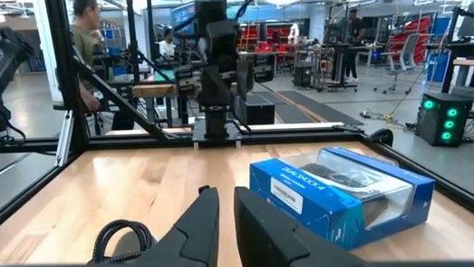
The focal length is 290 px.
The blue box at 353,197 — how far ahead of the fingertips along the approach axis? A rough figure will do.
22 cm.
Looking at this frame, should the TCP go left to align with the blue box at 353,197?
No.
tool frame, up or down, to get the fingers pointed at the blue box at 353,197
Down.
